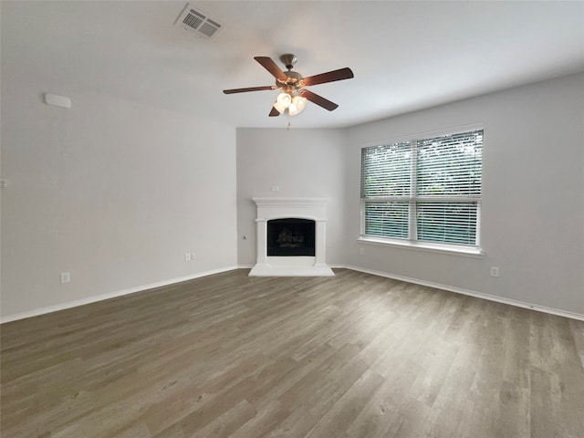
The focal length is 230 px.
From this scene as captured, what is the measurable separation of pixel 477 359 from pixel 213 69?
3696 millimetres

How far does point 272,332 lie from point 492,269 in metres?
3.03

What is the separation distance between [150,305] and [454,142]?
478 cm

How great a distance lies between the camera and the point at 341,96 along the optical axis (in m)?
3.13

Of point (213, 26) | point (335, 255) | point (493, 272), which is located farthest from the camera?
point (335, 255)

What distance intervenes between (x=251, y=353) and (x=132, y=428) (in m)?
0.86

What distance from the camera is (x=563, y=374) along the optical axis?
68.4 inches

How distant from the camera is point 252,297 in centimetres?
315

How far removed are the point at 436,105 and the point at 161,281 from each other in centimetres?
503

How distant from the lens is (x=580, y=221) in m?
2.58

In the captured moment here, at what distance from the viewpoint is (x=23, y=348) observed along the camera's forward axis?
206 centimetres

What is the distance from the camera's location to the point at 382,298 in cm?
312

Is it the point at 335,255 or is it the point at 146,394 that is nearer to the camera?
the point at 146,394

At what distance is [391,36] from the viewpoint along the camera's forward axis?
2002 mm

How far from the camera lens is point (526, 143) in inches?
112

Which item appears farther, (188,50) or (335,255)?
(335,255)

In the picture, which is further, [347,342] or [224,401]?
[347,342]

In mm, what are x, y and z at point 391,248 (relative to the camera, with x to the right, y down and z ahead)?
(1740, 516, 4016)

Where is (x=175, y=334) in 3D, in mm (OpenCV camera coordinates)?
(-1146, 1137, 2271)

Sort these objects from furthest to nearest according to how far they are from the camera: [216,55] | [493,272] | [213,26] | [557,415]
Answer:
[493,272]
[216,55]
[213,26]
[557,415]

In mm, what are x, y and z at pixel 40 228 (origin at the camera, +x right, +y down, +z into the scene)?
(-2955, 113, 2711)

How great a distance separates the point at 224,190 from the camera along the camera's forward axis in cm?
442

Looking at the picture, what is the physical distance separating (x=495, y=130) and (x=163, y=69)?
4.14m
